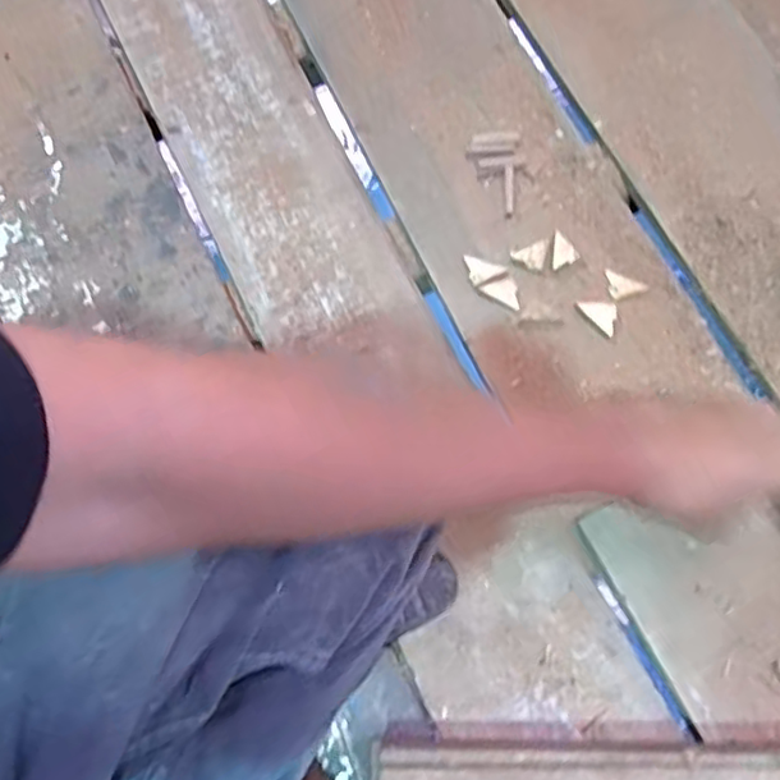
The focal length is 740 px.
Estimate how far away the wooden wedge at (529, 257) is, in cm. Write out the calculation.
Edges: (509, 254), (547, 254)
Real size ≈ 3.1 cm
Size in pixels = 547 - 509 = 38 px
Distance from the camera = focal length * real size / size in pixels = 740 * 3.1 / 38 = 60.4 cm
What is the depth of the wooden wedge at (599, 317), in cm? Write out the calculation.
Edges: (575, 302), (613, 336)
Real size ≈ 4.1 cm
Size in pixels = sqrt((613 - 575)^2 + (336 - 302)^2) = 51 px
Distance from the camera = focal length * real size / size in pixels = 740 * 4.1 / 51 = 59.5 cm
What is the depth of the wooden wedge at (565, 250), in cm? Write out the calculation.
Edges: (557, 230), (557, 271)
Real size ≈ 3.3 cm
Size in pixels = 271 - 230 = 41 px
Distance from the camera = focal length * real size / size in pixels = 740 * 3.3 / 41 = 59.6 cm
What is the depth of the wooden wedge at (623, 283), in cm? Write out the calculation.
Edges: (604, 273), (647, 290)
Real size ≈ 3.8 cm
Size in pixels = sqrt((647 - 604)^2 + (290 - 273)^2) = 46 px
Distance from the camera = focal length * real size / size in pixels = 740 * 3.8 / 46 = 61.1 cm
